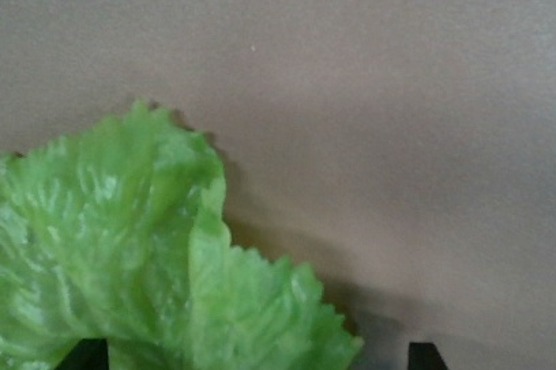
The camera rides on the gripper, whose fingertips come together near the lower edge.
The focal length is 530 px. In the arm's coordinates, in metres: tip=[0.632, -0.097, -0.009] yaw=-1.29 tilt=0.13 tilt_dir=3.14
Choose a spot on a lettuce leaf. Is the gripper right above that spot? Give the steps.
Lettuce leaf: pixel (96, 237)
Where the gripper would land: (263, 355)
Offset right in the picture ≈ -0.040 m
Offset up in the picture ≈ 0.047 m
Picture right, in the arm's axes = (cos(yaw), sin(yaw)) = (cos(-1.29), sin(-1.29)) = (0.277, -0.961)
Picture up, in the arm's axes = (-sin(yaw), cos(yaw)) = (0.961, 0.277)
Move = offset right × picture right + offset up × picture up = -0.040 × (0.277, -0.961) + 0.047 × (0.961, 0.277) = (0.034, 0.051) m
Target = tip + move = (0.632, -0.097) + (0.034, 0.051) = (0.666, -0.046) m
Distance to move = √(0.034² + 0.051²) = 0.061 m
Lined up (within 0.02 m)? 0.061 ≥ 0.02, so no
